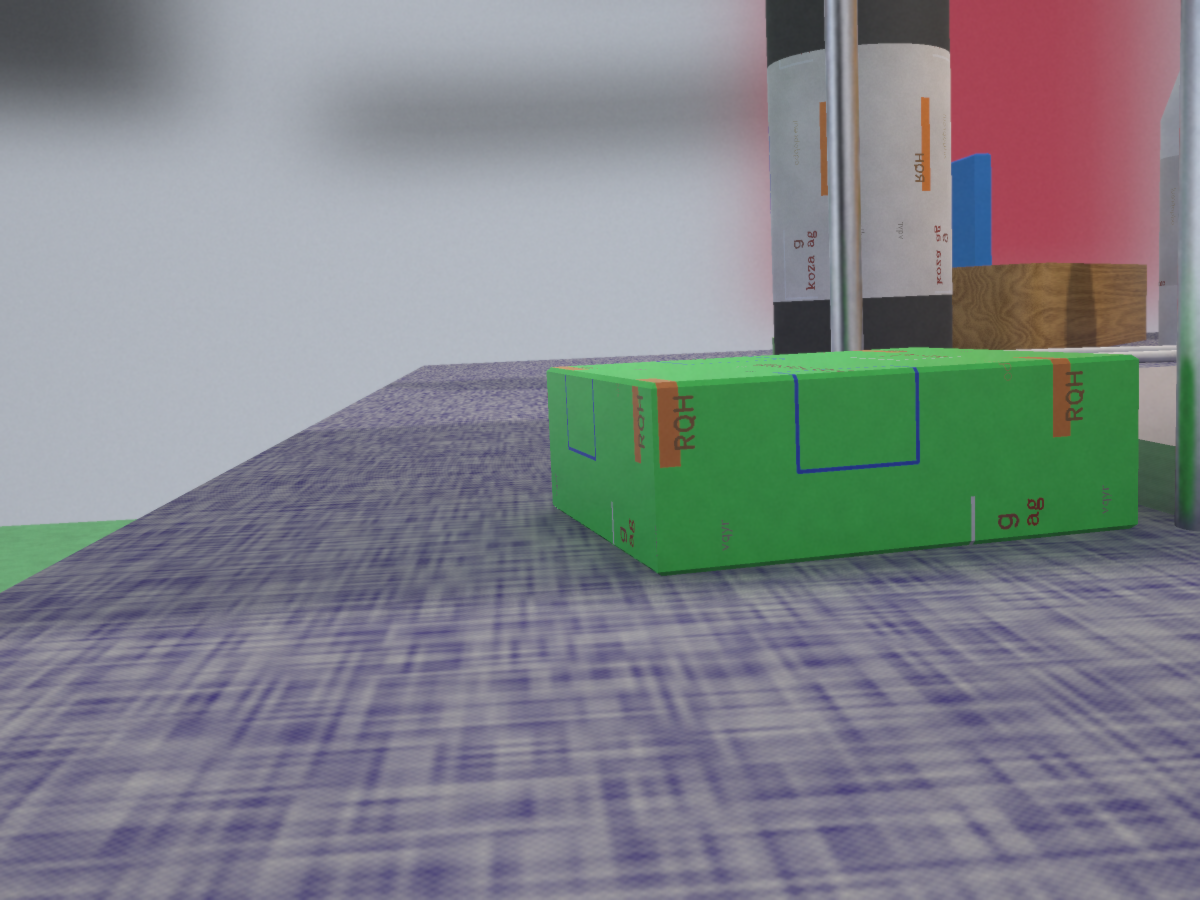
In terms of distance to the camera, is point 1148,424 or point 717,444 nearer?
point 717,444

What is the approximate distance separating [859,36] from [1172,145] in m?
0.266

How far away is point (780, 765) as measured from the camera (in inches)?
4.02

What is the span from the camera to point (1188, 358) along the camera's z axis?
0.626 ft

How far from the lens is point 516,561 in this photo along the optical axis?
19.2 centimetres

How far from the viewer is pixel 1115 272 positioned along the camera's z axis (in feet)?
2.757

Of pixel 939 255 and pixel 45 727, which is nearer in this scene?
pixel 45 727

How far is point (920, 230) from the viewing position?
565 mm

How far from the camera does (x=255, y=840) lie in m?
0.092

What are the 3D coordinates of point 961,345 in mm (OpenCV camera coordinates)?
(224, -65, 747)

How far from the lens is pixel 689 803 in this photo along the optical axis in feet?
0.312

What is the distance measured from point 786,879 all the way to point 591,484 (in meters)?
0.131

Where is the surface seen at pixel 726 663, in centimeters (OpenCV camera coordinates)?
(1.4, 2.3, 13.2)

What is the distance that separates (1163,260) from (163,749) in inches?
28.70

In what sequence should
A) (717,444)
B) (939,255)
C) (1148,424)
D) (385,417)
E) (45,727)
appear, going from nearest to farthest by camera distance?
(45,727)
(717,444)
(1148,424)
(385,417)
(939,255)

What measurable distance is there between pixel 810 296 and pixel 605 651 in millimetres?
459

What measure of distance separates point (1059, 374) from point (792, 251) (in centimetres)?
40.2

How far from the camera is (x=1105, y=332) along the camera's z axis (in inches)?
32.53

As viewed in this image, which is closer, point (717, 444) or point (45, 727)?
point (45, 727)

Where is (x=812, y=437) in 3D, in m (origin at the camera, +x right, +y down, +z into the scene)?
(0.032, -0.002, 0.179)

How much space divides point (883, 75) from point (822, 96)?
0.029 m

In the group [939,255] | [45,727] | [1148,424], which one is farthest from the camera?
[939,255]

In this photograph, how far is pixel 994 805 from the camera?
0.303ft
